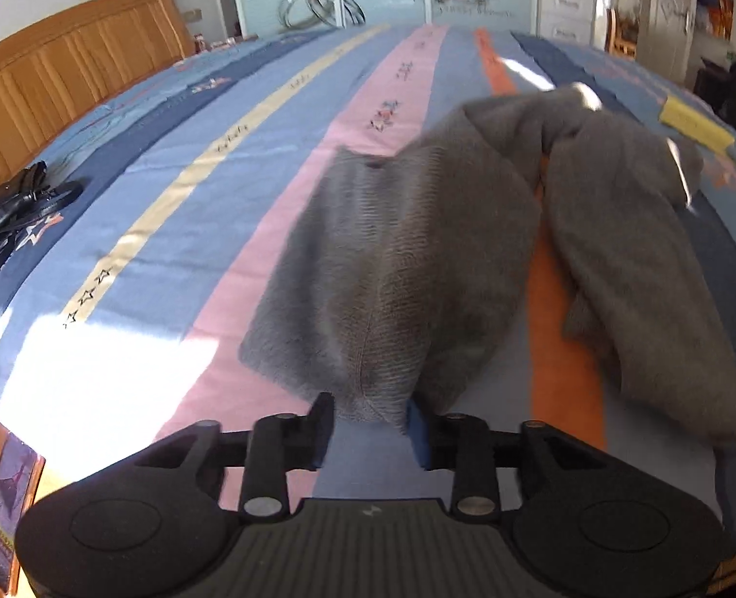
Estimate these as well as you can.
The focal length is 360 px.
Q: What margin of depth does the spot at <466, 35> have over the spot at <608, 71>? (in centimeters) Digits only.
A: 24.7
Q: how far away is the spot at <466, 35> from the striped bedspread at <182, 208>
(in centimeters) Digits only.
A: 119.8
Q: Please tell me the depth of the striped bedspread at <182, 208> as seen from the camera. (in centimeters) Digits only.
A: 37.0
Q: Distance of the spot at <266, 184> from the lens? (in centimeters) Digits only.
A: 37.3
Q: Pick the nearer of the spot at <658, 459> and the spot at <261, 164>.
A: spot at <658, 459>
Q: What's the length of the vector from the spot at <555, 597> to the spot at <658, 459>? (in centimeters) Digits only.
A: 19.3
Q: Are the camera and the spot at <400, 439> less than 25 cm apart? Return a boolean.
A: True
